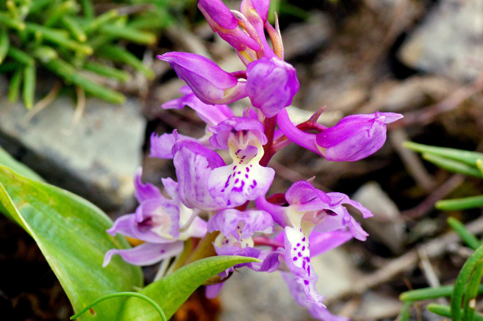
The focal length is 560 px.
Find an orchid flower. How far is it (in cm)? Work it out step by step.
Pixel: (156, 225)
Edge pixels: (102, 265), (180, 202)
Size in the image = sqrt((180 - 102)**2 + (265 - 202)**2) = 100 px
Real size ~ 2.1 cm
Depth = focal length * real size / size in the image = 560 * 2.1 / 100 = 11.8 cm
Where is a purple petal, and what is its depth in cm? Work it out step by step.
Pixel: (205, 78)
Edge pixels: (158, 55), (240, 98)
Size in the image = sqrt((240 - 158)**2 + (98 - 55)**2) = 93 px
Real size ~ 1.7 cm
Depth = focal length * real size / size in the image = 560 * 1.7 / 93 = 10.2 cm
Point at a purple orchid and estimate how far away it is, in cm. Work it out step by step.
Pixel: (342, 136)
Edge pixels: (287, 137), (401, 117)
Size in the image = sqrt((401 - 287)**2 + (137 - 117)**2) = 116 px
Real size ~ 2.1 cm
Depth = focal length * real size / size in the image = 560 * 2.1 / 116 = 10.1 cm
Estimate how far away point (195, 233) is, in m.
0.12
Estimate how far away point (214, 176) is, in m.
0.10
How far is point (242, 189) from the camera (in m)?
0.10
